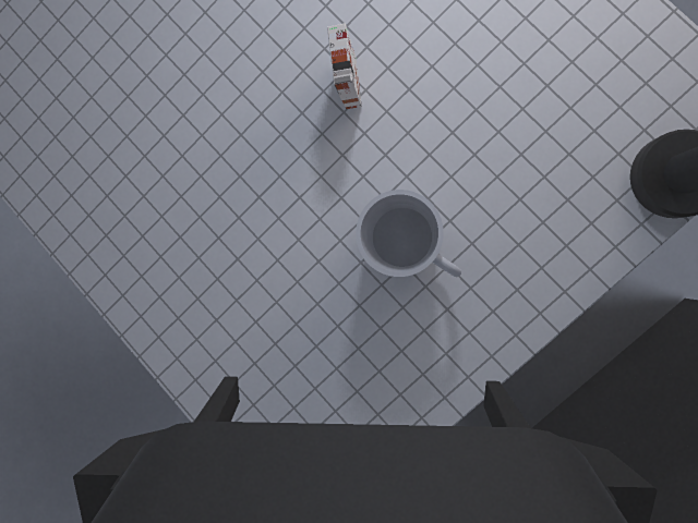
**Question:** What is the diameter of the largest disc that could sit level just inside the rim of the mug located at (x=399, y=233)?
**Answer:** 76 millimetres

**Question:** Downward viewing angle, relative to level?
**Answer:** 81°

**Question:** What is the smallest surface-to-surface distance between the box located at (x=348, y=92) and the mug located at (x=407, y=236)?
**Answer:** 117 millimetres

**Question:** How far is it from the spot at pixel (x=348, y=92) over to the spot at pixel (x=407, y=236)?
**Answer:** 170 millimetres

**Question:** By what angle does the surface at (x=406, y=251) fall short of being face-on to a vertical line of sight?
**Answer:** 0°

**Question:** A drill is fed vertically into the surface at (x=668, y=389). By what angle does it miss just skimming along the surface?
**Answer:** 0°

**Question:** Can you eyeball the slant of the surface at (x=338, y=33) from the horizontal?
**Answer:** 0°

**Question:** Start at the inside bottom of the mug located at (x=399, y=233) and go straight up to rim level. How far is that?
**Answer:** 81 millimetres

